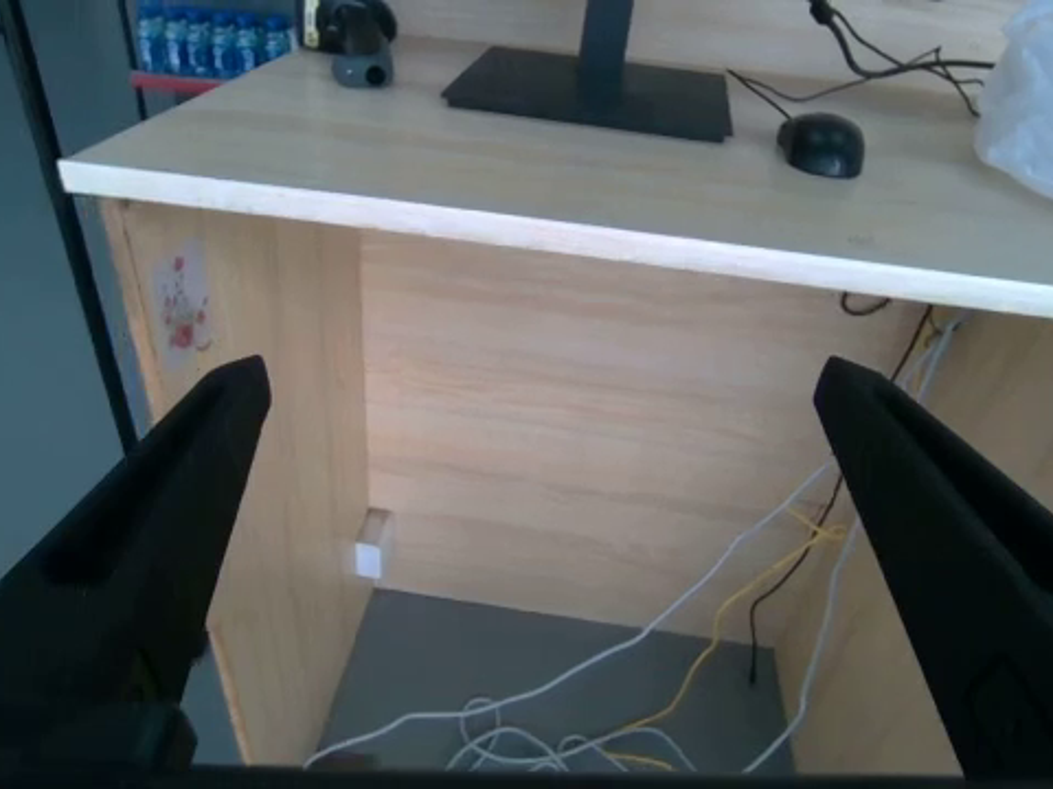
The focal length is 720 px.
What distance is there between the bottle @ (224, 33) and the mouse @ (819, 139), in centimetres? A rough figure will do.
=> I'd say 116 centimetres.
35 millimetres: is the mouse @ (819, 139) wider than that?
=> yes
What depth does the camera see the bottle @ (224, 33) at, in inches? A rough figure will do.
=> Around 50 inches.
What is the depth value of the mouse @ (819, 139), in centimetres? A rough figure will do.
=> Approximately 46 centimetres.
